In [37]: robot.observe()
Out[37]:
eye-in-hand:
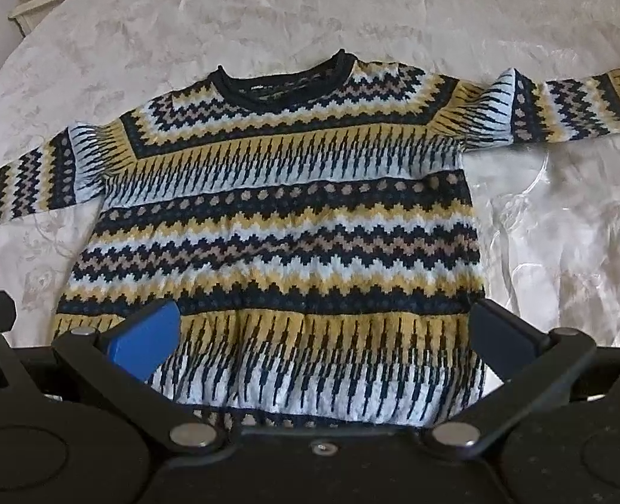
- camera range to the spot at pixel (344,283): 31.3 cm
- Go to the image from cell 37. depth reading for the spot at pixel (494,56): 44.7 cm
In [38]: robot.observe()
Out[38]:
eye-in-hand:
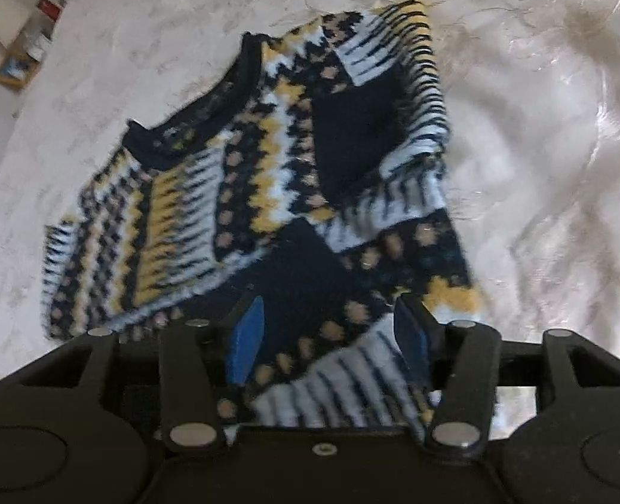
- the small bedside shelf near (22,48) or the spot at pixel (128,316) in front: the spot at pixel (128,316)
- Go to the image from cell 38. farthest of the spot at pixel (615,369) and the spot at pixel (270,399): the spot at pixel (270,399)
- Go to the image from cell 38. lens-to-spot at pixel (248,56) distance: 32.1 cm
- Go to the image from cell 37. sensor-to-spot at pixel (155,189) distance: 42.2 cm
